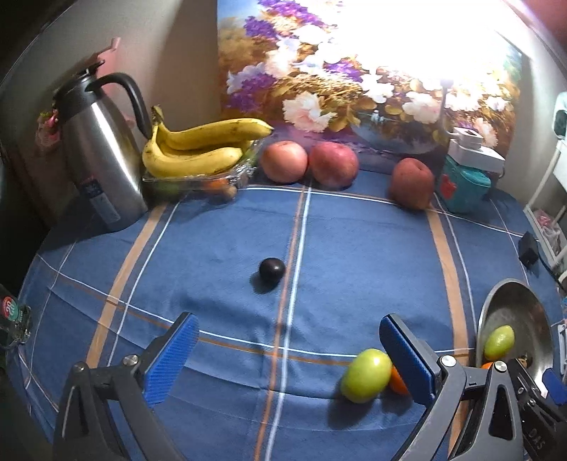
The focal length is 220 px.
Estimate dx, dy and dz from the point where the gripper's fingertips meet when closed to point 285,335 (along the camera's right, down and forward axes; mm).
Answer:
(-1, 48, 69)

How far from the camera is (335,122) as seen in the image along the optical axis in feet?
1.021

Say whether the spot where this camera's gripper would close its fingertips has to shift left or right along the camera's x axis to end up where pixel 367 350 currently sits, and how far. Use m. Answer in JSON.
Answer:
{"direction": "right", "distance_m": 0.071}

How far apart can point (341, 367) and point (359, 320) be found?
5.2 centimetres

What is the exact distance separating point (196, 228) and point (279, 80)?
0.878 feet

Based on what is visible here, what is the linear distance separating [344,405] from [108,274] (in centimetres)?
34.0

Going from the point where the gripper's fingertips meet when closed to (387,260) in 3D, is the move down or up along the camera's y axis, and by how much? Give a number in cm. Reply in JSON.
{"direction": "up", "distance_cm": 2.2}

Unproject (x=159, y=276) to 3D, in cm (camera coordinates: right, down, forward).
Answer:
(-16.0, 3.4, 23.8)

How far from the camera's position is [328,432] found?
0.463 ft

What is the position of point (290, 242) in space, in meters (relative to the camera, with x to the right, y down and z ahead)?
(0.004, -0.008, 0.267)

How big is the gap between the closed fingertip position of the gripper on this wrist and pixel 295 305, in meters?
0.092

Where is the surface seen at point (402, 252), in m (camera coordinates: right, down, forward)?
(0.148, 0.003, 0.252)

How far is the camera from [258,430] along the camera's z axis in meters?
0.144

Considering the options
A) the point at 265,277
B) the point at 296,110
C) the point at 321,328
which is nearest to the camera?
the point at 321,328

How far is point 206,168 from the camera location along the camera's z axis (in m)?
0.273

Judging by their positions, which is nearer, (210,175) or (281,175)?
(210,175)

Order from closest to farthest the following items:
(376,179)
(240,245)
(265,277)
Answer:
(265,277) < (240,245) < (376,179)

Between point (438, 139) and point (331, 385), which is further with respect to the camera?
point (438, 139)

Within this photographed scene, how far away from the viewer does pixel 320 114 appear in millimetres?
306

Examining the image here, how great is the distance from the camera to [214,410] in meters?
0.153

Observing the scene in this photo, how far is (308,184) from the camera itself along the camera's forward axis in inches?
13.05

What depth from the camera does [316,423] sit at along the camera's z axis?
147 millimetres

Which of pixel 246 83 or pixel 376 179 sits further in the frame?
pixel 376 179

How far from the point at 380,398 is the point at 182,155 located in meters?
0.413

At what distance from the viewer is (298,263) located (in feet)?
0.816

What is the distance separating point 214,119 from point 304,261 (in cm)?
31.0

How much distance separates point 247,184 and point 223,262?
14.4 cm
